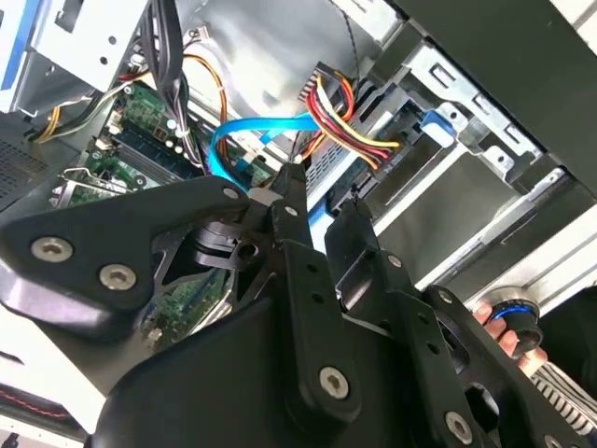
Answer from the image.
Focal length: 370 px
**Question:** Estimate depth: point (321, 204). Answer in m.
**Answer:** It's 0.218 m away.

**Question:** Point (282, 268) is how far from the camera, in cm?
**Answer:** It's about 8.9 cm away.

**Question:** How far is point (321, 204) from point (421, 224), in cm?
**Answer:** Around 10.8 cm.

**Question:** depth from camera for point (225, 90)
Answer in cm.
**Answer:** About 32.1 cm from the camera.

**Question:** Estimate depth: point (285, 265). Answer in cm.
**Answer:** I'd say 8.7 cm.

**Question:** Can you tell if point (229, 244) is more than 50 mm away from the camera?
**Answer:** Yes.

